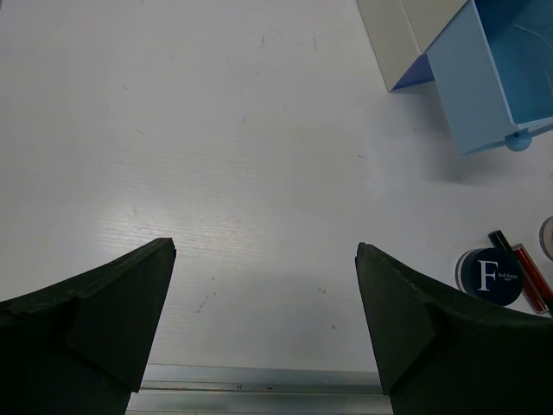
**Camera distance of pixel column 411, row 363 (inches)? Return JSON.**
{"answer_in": 3.5}

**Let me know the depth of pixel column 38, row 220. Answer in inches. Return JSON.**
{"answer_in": 13.9}

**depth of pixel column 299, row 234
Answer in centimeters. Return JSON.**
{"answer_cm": 37.5}

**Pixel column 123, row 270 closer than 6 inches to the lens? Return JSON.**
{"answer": true}

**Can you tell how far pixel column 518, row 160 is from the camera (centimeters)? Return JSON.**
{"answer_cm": 41.1}

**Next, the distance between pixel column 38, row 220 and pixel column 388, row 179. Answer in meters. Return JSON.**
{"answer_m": 0.386}

